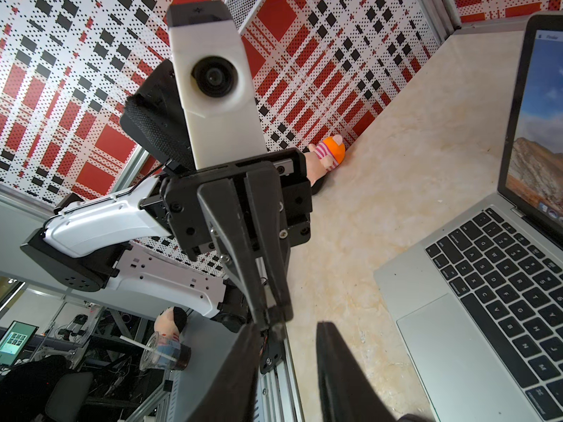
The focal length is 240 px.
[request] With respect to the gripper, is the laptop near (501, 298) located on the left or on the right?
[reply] Right.
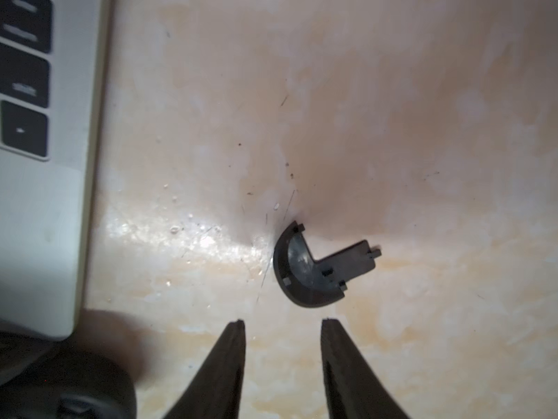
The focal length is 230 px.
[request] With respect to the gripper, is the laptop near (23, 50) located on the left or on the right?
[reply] Left.
